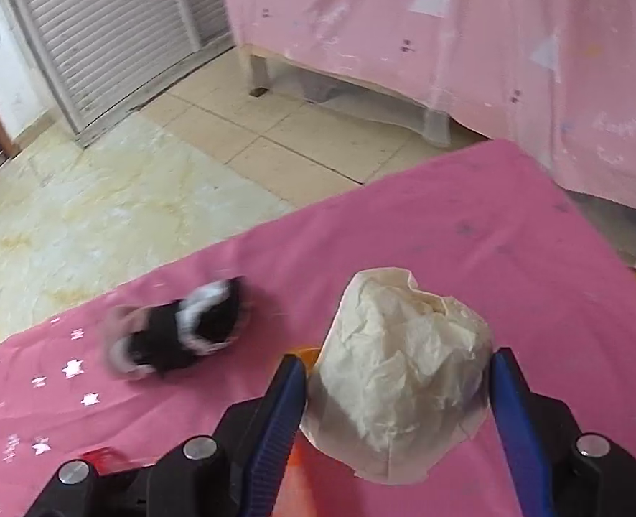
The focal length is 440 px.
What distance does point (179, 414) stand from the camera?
0.244 meters

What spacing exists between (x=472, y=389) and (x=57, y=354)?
0.990ft

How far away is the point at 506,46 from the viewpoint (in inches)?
36.39

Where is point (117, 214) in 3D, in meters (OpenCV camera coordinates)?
(-0.766, -0.161, 1.542)

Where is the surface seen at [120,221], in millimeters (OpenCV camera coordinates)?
(-734, -131, 1512)

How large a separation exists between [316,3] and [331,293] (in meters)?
1.274

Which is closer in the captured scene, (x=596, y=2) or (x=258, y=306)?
(x=258, y=306)

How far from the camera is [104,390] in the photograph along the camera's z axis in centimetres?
26.2

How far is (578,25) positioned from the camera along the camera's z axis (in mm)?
763

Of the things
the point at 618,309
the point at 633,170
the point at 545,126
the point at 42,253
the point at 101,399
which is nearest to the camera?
the point at 618,309

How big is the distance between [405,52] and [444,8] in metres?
0.185

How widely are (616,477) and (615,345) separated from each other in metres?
0.200

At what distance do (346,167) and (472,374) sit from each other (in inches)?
54.60

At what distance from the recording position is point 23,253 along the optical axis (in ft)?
5.072

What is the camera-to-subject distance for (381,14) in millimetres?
1126

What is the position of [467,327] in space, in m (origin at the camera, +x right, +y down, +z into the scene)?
(0.039, 0.018, 0.110)

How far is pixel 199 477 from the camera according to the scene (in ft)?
0.234

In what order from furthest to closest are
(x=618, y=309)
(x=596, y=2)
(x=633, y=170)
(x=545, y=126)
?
(x=545, y=126) → (x=633, y=170) → (x=596, y=2) → (x=618, y=309)

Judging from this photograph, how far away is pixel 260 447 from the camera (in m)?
0.081

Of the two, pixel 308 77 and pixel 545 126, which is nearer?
pixel 545 126

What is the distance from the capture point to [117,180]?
166.5cm

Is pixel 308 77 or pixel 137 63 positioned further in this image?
pixel 137 63

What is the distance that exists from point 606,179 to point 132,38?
2.010 m
